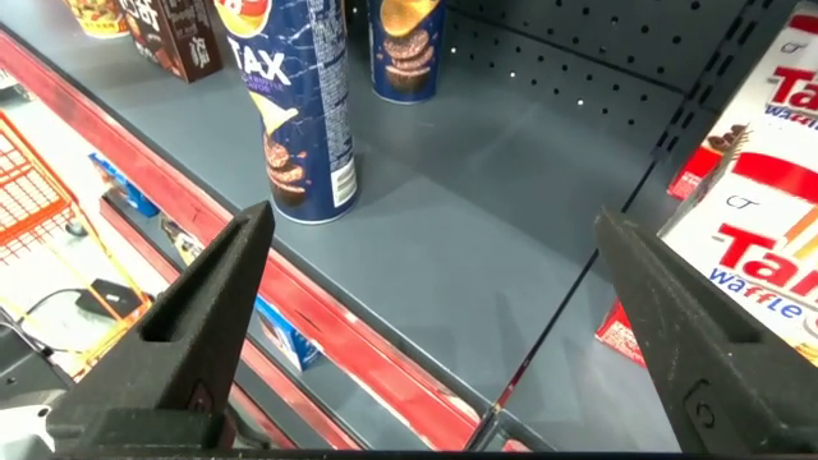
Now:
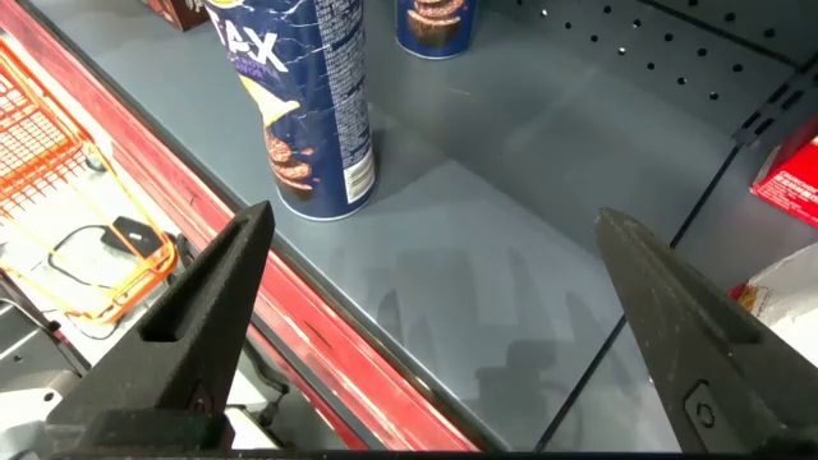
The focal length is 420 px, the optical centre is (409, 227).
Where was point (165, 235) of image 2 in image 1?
[144, 295]
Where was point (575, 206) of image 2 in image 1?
[526, 208]
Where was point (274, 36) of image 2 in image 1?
[281, 55]
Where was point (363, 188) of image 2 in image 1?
[347, 193]
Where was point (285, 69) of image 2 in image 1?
[288, 82]
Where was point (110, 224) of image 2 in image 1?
[88, 285]
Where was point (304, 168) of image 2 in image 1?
[299, 170]
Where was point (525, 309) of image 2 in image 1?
[488, 287]
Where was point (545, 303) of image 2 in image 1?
[504, 281]
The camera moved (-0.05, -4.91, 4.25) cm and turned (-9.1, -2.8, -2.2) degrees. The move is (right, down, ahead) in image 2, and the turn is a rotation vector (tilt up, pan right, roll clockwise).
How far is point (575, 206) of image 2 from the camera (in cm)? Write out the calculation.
Same point in image 1: (526, 208)
Lens distortion: small
Corrected for the turn = (526, 208) rotated by (9.1, 2.8, 2.2) degrees = (553, 144)
Disparity in y = 144 - 206 = -62 px
Pixels from centre = 144 - 227 = -83 px
Depth = (focal length × move down - pixels from centre × move ahead) / disparity = (420 × (-4.91) - (-83) × 4.25) / (-62) = (-2062.2 - (-352.75)) / (-62) = -1709.45 / (-62) = 27.6 cm
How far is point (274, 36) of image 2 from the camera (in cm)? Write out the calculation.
Same point in image 1: (281, 55)
Lens distortion: small
Corrected for the turn = (281, 55) rotated by (9.1, 2.8, 2.2) degrees = (302, -31)
Disparity in y = -31 - 36 = -67 px
Pixels from centre = -31 - 227 = -258 px
Depth = (focal length × move down - pixels from centre × move ahead) / disparity = (420 × (-4.91) - (-258) × 4.25) / (-67) = (-2062.2 - (-1096.5)) / (-67) = -965.7 / (-67) = 14.4 cm
